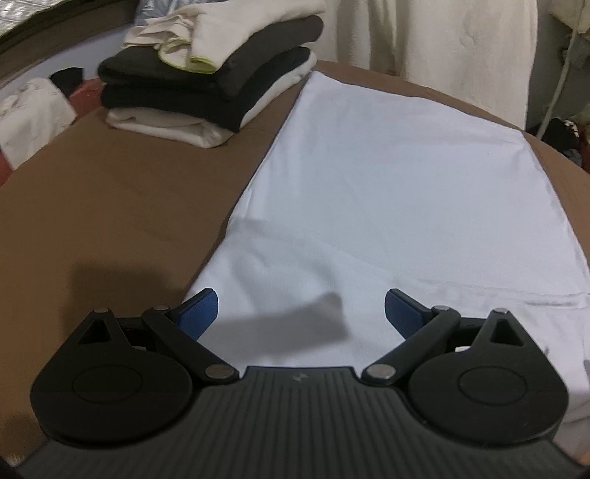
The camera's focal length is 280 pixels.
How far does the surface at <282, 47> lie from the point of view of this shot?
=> 371 mm
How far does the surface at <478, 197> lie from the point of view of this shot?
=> 296 mm
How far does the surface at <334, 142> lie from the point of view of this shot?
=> 344 mm
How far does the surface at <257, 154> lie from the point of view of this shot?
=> 364 mm
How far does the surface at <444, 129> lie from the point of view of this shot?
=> 375 mm
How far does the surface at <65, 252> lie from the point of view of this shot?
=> 237 mm
